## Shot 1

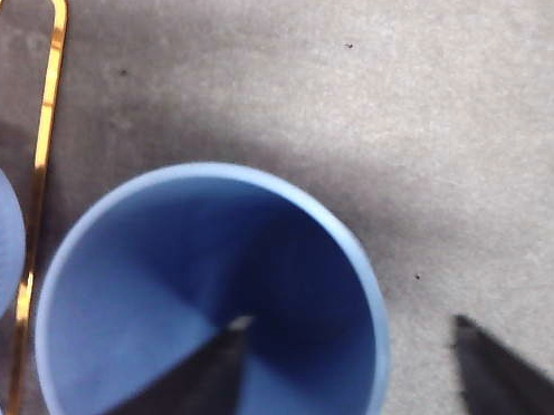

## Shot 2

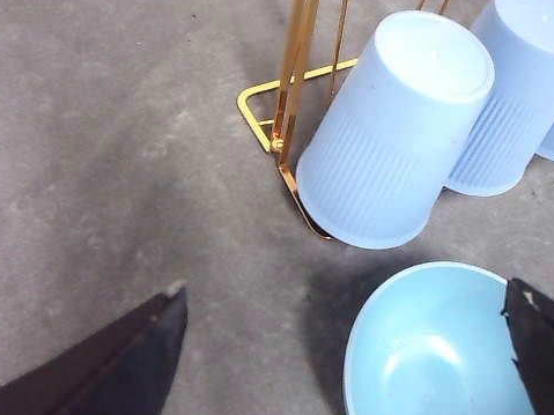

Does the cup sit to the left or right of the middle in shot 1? left
